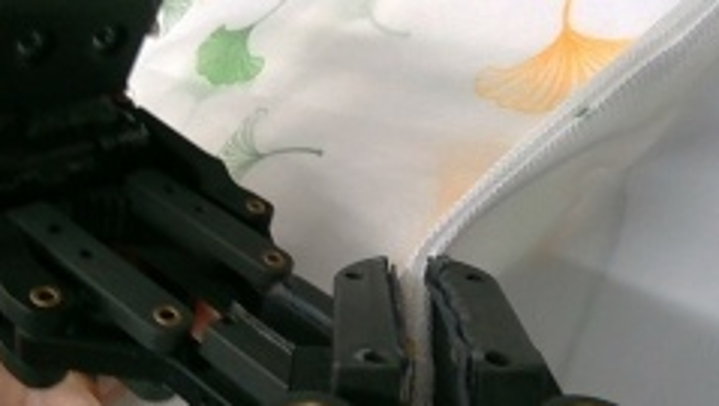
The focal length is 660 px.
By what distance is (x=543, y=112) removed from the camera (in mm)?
196

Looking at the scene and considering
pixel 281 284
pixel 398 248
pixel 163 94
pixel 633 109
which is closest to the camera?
pixel 633 109

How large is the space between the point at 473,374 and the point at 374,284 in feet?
0.10

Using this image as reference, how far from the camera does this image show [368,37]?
263mm

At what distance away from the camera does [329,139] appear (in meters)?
0.25

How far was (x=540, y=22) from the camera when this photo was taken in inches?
8.46

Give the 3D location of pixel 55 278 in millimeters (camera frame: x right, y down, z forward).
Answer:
(-66, 16, 140)

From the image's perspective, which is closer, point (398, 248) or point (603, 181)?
point (603, 181)

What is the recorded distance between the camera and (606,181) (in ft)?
0.55

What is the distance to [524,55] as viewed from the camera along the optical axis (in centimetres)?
21.2

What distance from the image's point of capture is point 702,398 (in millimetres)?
133

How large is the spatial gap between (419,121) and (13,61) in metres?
0.12

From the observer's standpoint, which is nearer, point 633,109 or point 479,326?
point 479,326

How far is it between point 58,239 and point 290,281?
2.20 inches

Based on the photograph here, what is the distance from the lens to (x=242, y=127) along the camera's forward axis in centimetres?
28.3

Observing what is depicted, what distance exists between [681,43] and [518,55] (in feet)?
0.29

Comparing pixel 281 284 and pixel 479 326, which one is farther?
pixel 281 284

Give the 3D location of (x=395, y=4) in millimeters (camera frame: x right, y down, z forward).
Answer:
(14, -77, 262)

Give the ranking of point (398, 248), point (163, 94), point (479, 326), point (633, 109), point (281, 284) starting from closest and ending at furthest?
point (479, 326) → point (633, 109) → point (281, 284) → point (398, 248) → point (163, 94)

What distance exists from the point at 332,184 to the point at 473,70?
6.1 centimetres

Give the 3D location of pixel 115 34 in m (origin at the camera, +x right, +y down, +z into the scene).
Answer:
(-0.062, -0.042, 0.168)

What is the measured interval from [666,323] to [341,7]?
19.2 centimetres

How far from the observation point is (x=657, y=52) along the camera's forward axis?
124 mm
